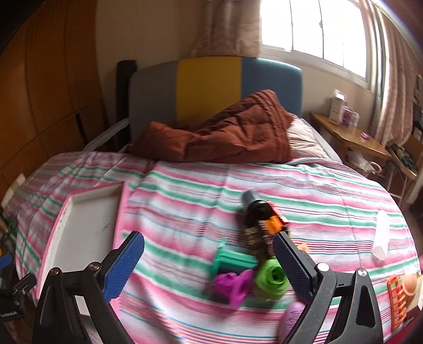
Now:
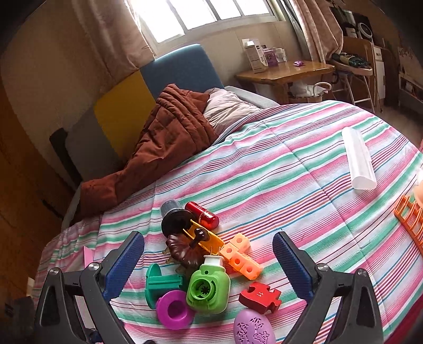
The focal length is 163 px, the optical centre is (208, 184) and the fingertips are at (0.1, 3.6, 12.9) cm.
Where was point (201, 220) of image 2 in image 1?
[276, 220]
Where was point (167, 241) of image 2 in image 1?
[260, 224]
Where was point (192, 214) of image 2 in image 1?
[271, 212]
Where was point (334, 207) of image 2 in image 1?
[358, 258]
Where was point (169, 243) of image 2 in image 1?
[261, 227]
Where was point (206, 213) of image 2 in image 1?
[283, 217]
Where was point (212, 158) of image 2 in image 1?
[288, 175]
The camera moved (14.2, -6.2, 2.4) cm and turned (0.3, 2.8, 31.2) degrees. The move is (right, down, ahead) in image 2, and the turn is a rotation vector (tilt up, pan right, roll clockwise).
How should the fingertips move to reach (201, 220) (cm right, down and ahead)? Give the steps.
Match in image 1: (276, 220)
Lens distortion: too large to triangulate
Depth ≈ 25.1 cm
Right of the camera = (x − centre x) × depth ÷ focal length = (201 − 208) × 25.1 ÷ 163 = -1.1 cm
Down from the camera = (y − centre y) × depth ÷ focal length = (220 − 184) × 25.1 ÷ 163 = 5.5 cm
Offset = (right, down, depth) − fingertips = (-1.1, 5.5, 25.1) − (0.1, 3.6, 12.9) = (-1.2, 1.9, 12.2) cm
If I closed now, would that point be between the fingertips? no
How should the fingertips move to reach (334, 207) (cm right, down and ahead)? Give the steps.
Match in image 1: (358, 258)
Lens distortion: too large to triangulate
Depth ≈ 18.8 cm
Right of the camera ≈ 19.0 cm
Down from the camera ≈ 3.4 cm
Offset = (right, down, depth) − fingertips = (19.0, 3.4, 18.8) − (0.1, 3.6, 12.9) = (18.9, -0.2, 5.9) cm
If I closed now, would that point be between the fingertips? no
